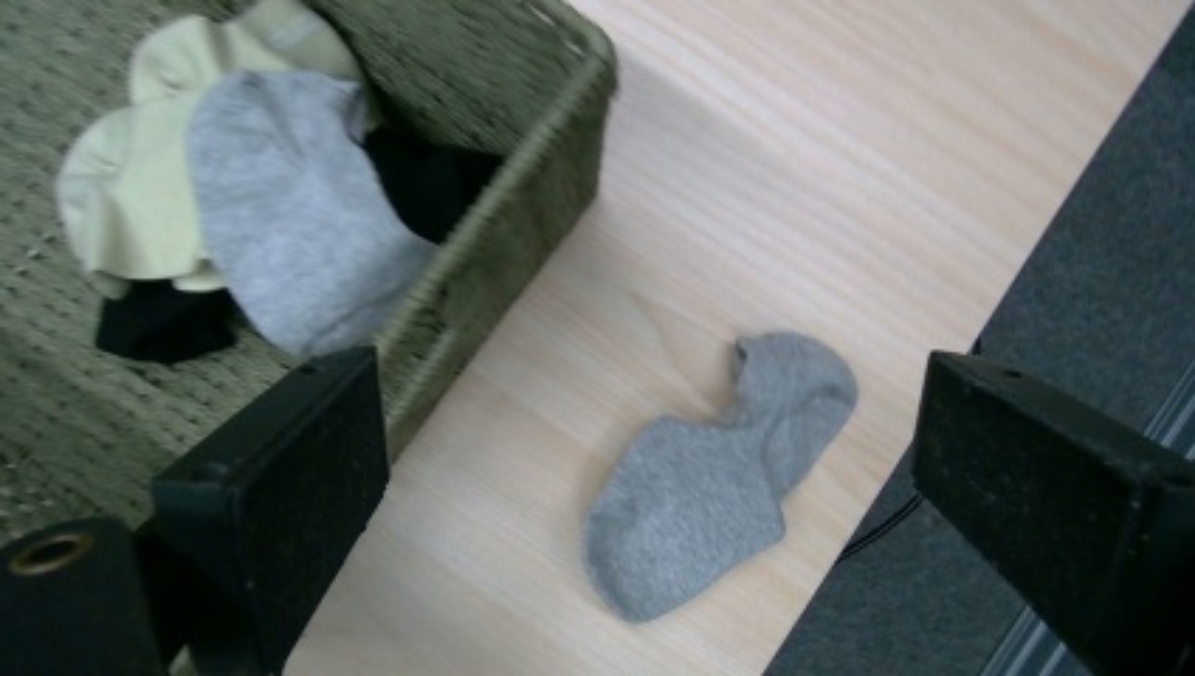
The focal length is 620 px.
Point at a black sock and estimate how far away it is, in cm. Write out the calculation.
Location: (153, 325)
Endpoints: (166, 280), (166, 361)
Size in the image = 361 - 280 = 81 px
Real size ≈ 3.4 cm
Distance = focal length · real size / size in the image = 620 · 3.4 / 81 = 26.0 cm
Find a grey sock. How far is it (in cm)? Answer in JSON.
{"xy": [291, 212], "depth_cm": 22.3}
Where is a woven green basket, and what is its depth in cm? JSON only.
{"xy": [556, 128], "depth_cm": 16.6}
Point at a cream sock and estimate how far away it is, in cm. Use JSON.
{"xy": [122, 181], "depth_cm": 24.9}
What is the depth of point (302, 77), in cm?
24.9
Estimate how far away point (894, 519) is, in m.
0.92
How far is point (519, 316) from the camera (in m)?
0.28
